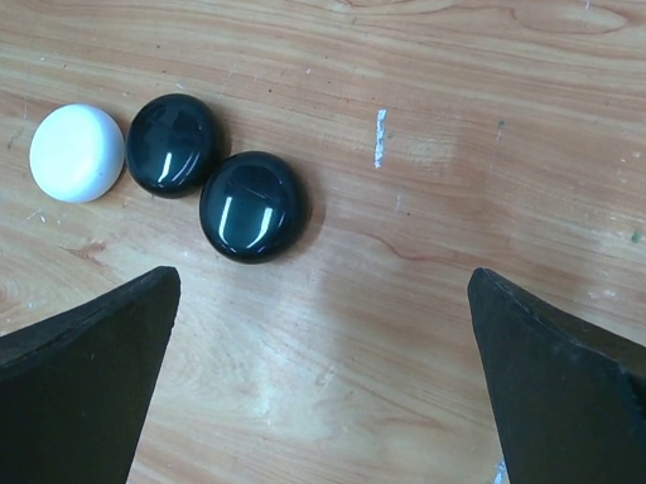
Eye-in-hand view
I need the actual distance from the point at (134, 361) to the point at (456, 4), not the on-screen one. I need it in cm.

Looks like 19 centimetres.

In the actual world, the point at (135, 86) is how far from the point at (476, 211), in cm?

My estimate is 18 centimetres.

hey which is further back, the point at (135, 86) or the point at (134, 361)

Farther: the point at (135, 86)

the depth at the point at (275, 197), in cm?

The depth is 20 centimetres.

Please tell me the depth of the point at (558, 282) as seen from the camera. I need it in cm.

About 19 centimetres.

